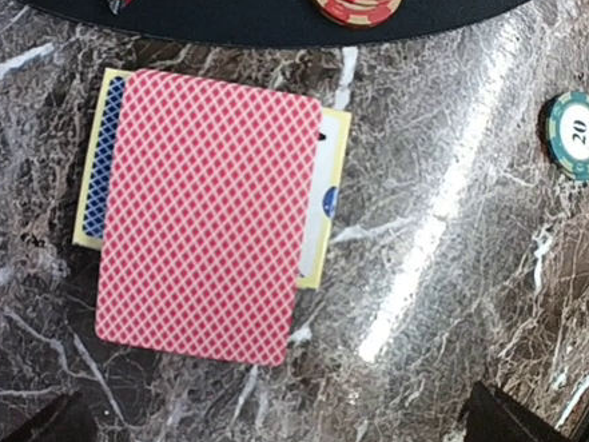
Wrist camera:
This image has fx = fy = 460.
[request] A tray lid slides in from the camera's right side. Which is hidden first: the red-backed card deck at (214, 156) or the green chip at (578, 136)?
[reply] the green chip
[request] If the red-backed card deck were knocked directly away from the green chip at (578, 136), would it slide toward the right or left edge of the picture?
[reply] left
